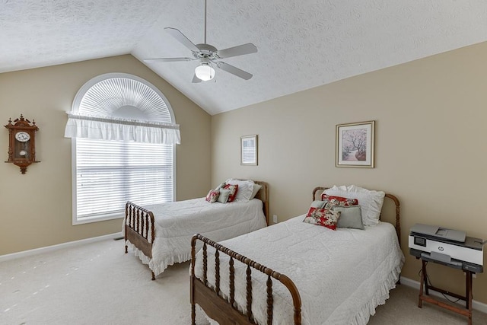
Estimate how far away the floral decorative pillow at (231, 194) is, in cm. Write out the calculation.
Opposite edges: (230, 184), (230, 202)
Actual size: about 34.5 cm
Size in pixels = 202 - 184 = 18 px
Focal length: about 230 px
Distance from the camera = focal length * actual size / size in pixels = 230 * 34.5 / 18 = 440.8 cm
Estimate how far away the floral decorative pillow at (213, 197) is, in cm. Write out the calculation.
Opposite edges: (205, 196), (219, 196)
Actual size: about 24.1 cm
Size in pixels = 219 - 205 = 14 px
Distance from the camera = focal length * actual size / size in pixels = 230 * 24.1 / 14 = 395.9 cm
